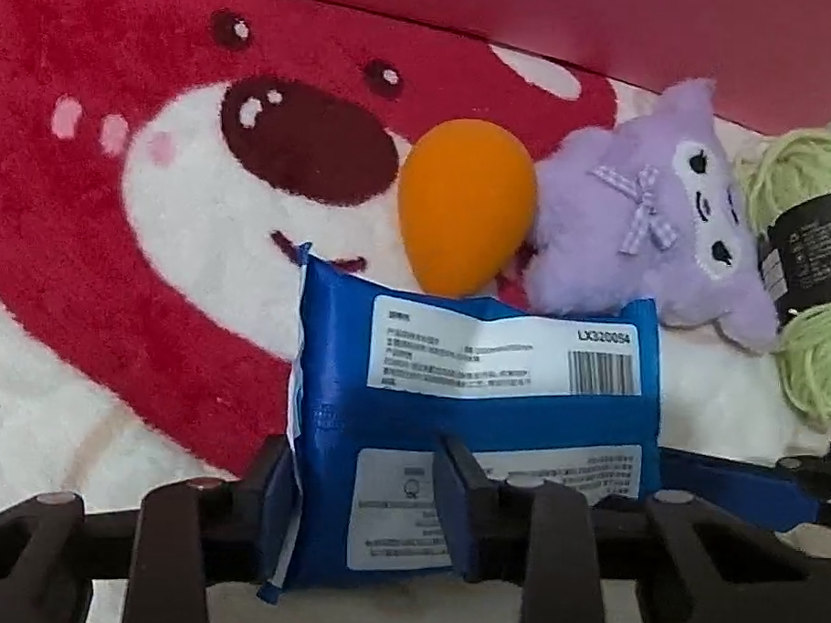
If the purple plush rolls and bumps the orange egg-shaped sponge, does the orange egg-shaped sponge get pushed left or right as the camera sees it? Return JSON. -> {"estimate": "left"}
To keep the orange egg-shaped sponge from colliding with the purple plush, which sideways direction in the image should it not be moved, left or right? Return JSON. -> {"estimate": "right"}
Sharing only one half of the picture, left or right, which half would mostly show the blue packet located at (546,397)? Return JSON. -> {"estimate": "right"}
